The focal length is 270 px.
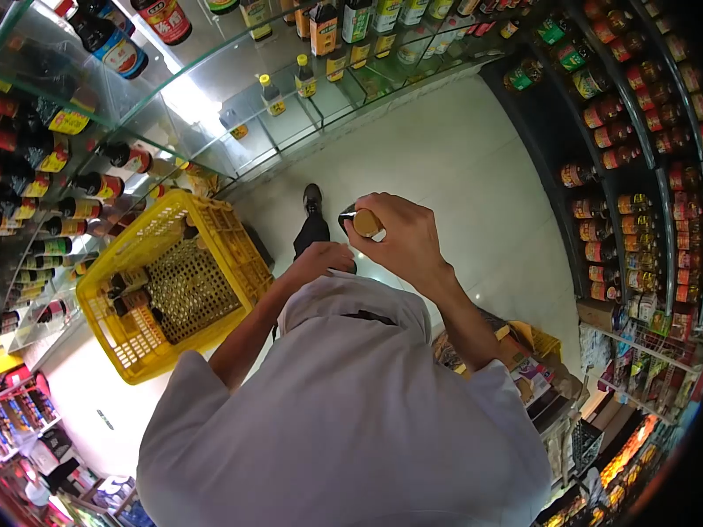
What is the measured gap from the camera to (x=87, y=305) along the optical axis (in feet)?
1.777

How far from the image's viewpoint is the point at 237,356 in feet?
1.284

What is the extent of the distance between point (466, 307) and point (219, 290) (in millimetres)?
810

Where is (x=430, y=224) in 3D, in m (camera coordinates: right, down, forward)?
(0.087, -0.041, 0.285)

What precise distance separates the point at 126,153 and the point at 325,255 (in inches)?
21.70

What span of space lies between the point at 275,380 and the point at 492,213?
1507 mm

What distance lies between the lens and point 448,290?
317 millimetres

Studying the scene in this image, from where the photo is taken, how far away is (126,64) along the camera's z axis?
0.733 ft

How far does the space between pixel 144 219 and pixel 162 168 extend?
0.908 feet

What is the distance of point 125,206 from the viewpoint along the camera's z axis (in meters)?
0.663

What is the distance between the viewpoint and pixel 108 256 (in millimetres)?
536

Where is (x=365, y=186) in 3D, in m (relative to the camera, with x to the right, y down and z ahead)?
(0.080, -0.423, 1.458)

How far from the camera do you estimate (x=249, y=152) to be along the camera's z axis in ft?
3.570

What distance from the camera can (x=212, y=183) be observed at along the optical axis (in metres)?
1.005

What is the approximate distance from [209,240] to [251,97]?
2.268ft

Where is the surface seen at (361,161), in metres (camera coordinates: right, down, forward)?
(0.065, -0.565, 1.435)

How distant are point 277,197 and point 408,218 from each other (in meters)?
1.274

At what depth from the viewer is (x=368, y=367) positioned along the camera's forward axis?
29.1 centimetres
